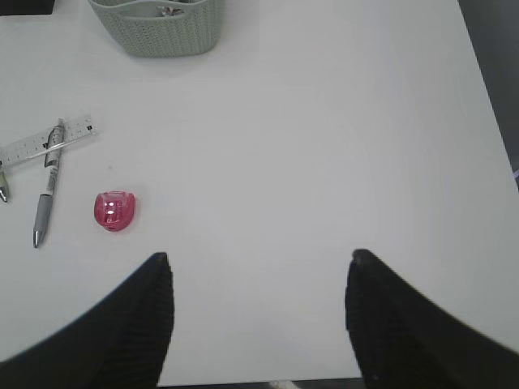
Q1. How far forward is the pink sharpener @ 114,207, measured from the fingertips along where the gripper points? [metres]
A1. ~0.262 metres

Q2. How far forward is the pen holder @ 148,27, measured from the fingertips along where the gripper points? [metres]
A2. ~0.375 metres

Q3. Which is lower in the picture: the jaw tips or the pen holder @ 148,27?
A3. the jaw tips

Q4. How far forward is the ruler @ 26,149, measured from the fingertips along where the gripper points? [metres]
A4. ~0.328 metres

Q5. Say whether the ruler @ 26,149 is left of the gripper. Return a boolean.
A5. true

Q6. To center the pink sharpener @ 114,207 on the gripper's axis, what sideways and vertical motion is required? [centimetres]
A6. 14.0 centimetres to the left, then 12.1 centimetres down

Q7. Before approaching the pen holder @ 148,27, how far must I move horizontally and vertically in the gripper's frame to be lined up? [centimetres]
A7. 11.2 centimetres to the left, then 4.2 centimetres up

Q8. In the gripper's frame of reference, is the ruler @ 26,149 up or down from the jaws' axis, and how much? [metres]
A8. 0.082 metres down

